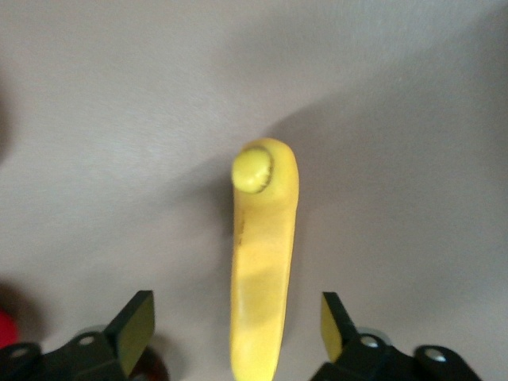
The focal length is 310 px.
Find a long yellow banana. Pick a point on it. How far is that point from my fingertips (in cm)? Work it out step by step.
Where the fingertips would meet: at (237, 310), depth ~ 16.4 cm
Long yellow banana: at (265, 171), depth ~ 11.7 cm
Forward = object depth - fingertip depth = 11.7 - 16.4 = -4.7 cm
Right of the fingertips ~ 1.4 cm
Down from the fingertips ~ -7.1 cm
Distance = sqrt(forward**2 + right**2 + down**2) = sqrt((-4.7)**2 + 1.4**2 + (-7.1)**2) = 8.6 cm
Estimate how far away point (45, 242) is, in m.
0.228
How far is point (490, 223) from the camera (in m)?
0.229
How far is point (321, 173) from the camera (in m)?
0.216
